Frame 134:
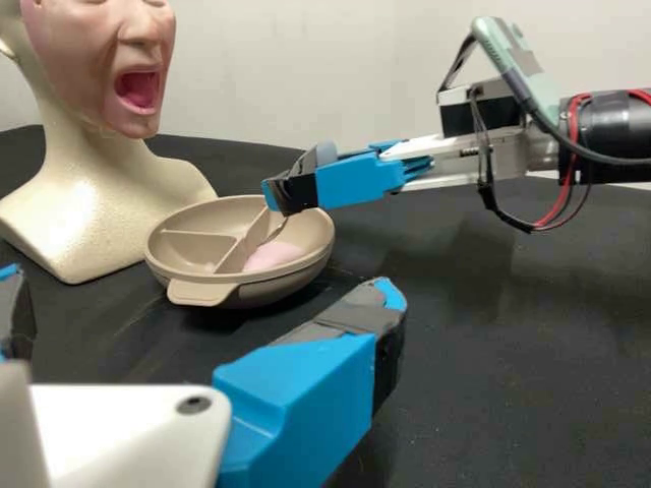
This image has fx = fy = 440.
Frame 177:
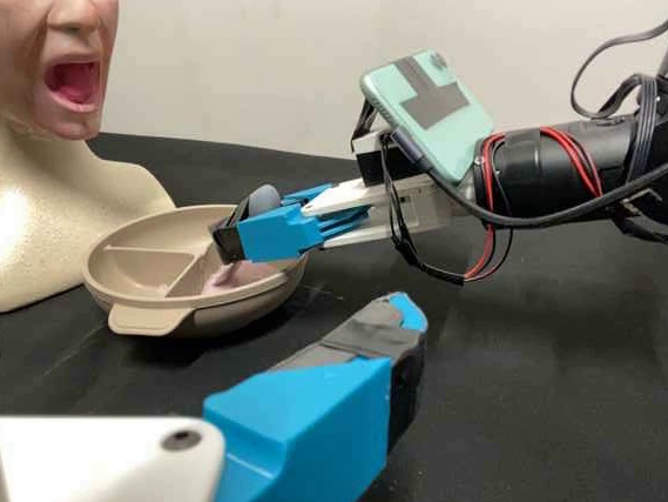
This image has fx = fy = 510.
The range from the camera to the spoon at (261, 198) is 36.4 cm.
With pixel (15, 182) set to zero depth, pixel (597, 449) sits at -16.4 cm.
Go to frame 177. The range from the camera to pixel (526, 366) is 35.6 cm.
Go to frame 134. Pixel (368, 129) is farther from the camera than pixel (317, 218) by 30.9 cm.
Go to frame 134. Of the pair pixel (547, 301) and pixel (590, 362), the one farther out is pixel (547, 301).
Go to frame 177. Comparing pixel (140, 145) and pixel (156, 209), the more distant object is pixel (140, 145).
